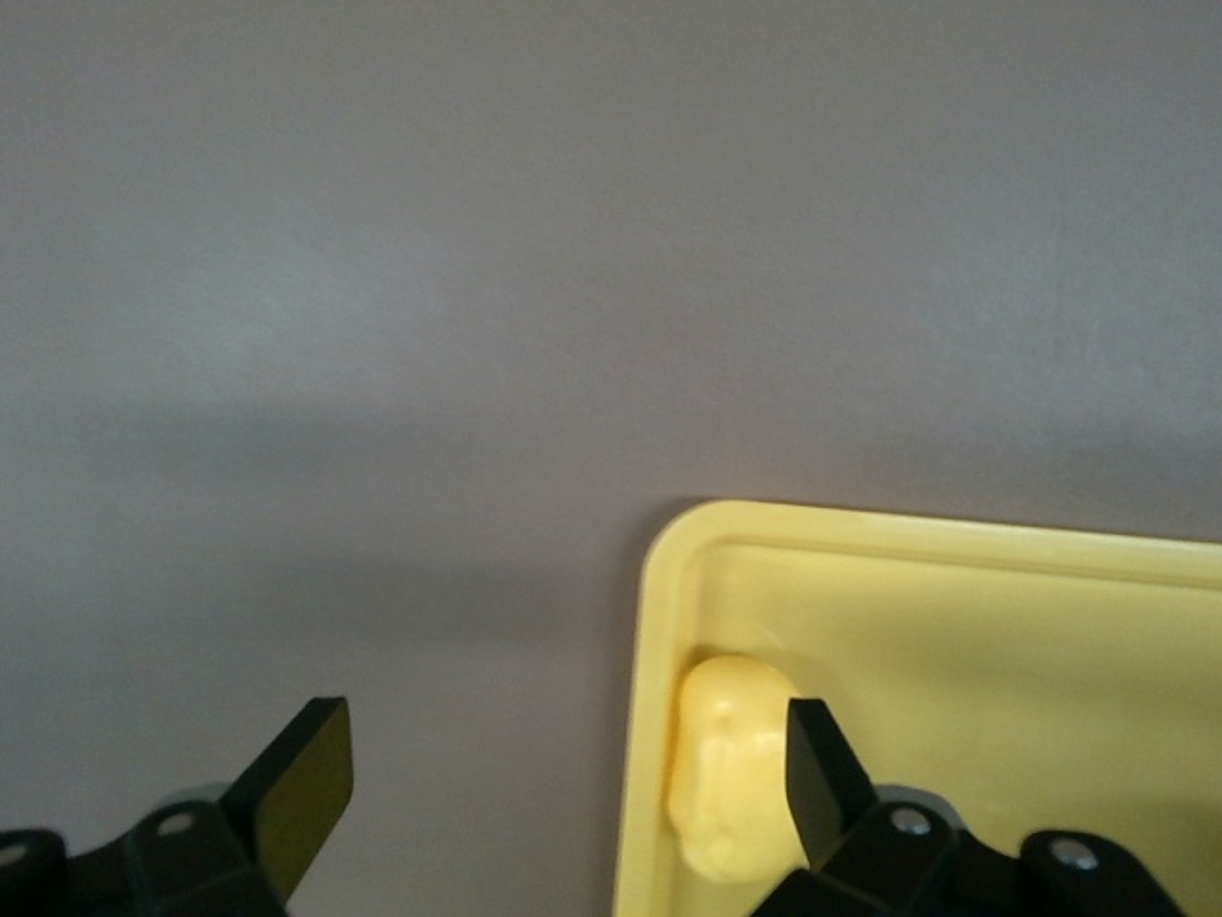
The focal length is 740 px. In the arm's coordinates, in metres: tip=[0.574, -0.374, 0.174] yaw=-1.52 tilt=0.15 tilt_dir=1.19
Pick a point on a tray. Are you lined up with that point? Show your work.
Tray: at (1020, 673)
Where the gripper would land: (642, 601)
Gap right in the image ≈ 0.164 m
Gap up in the image ≈ -0.036 m
Image right, in the arm's axes = (cos(yaw), sin(yaw)) = (cos(-1.52), sin(-1.52)) = (0.051, -0.999)
Image up, in the arm's axes = (-sin(yaw), cos(yaw)) = (0.999, 0.051)
Move = gap right * image right + gap up * image up = 0.164 * (0.051, -0.999) + (-0.036) * (0.999, 0.051) = (-0.028, -0.166) m
New position = tip + move = (0.574, -0.374) + (-0.028, -0.166) = (0.546, -0.540) m
Length of the move = sqrt((-0.028)^2 + (-0.166)^2) = 0.168 m
Lined up (within 0.02 m)? 0.168 >= 0.02, so no
